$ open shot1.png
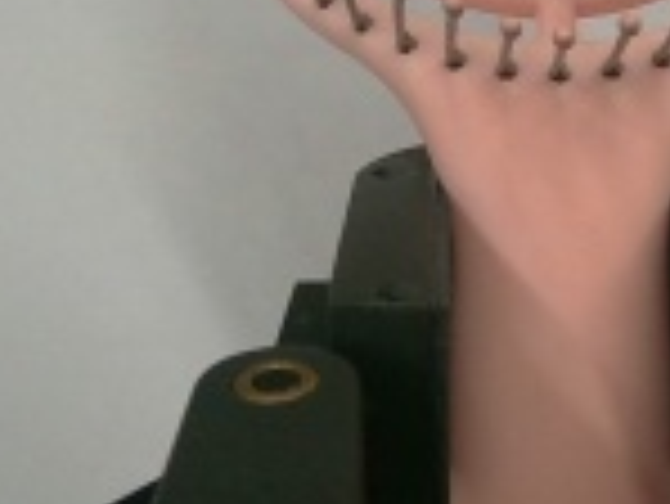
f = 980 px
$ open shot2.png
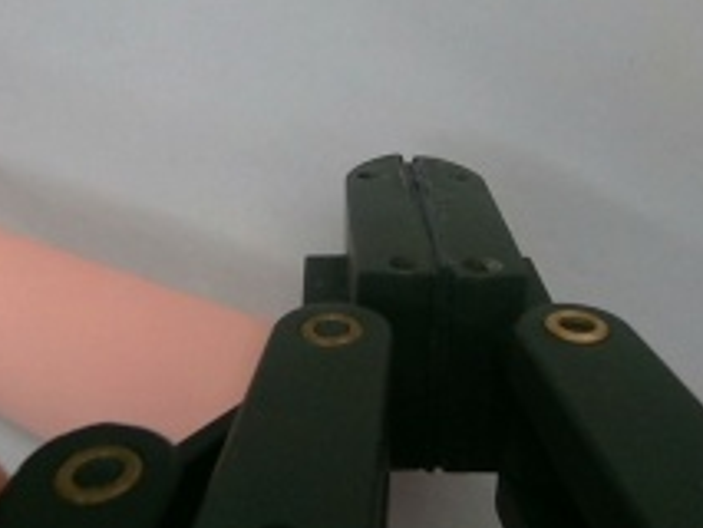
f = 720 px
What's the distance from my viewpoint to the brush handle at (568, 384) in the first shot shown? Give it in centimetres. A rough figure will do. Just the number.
9
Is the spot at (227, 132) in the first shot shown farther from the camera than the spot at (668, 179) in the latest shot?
yes
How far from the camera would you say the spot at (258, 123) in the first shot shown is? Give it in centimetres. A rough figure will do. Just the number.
20
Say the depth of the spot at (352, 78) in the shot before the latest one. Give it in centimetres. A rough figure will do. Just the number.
20
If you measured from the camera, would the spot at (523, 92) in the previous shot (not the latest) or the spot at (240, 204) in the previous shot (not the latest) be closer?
spot at (523, 92) in the previous shot (not the latest)
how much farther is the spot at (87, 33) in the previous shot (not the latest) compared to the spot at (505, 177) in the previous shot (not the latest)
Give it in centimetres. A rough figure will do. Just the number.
12
